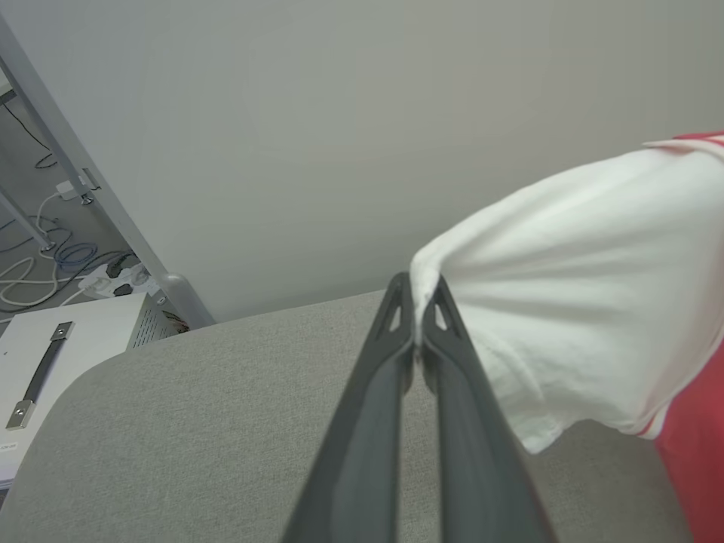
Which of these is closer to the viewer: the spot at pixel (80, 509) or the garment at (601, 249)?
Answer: The garment at (601, 249).
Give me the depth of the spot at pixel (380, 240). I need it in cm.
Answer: 64.7cm.
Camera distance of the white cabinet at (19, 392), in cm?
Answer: 63.5cm.
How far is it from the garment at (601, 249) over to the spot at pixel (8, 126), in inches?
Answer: 112.4in.
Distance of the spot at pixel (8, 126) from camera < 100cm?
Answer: No.
